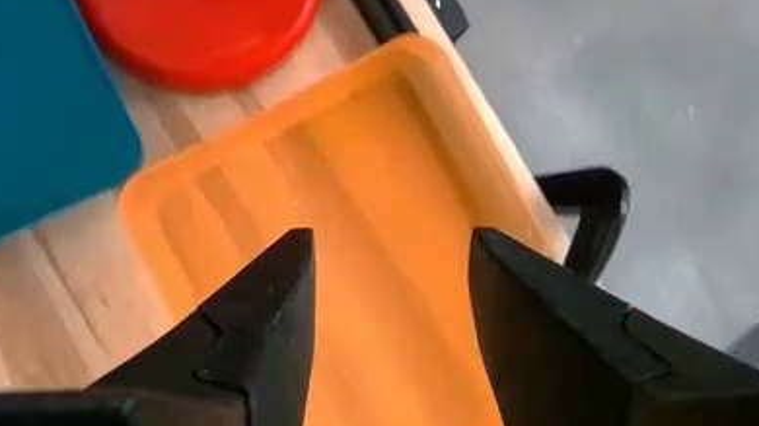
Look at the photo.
camera-to-orange tray located at (364, 164) distance: 384 mm
